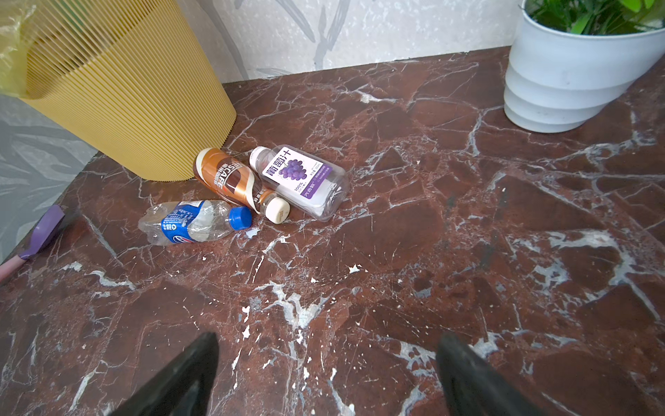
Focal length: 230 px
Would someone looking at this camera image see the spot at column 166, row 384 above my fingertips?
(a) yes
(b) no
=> (b) no
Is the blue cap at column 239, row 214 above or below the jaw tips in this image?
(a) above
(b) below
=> (a) above
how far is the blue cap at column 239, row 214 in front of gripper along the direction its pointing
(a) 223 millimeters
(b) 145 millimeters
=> (a) 223 millimeters
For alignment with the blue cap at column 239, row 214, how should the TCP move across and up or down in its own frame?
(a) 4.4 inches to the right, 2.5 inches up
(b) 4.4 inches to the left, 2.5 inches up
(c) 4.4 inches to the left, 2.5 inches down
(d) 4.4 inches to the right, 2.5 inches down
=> (c) 4.4 inches to the left, 2.5 inches down
